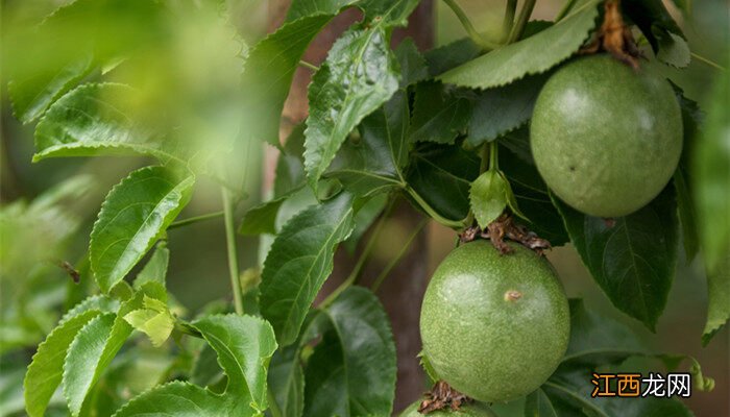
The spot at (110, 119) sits 64.8 centimeters from the camera.
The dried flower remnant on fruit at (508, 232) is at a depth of 56.9 centimeters.
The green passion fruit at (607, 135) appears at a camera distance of 51.1 centimeters.
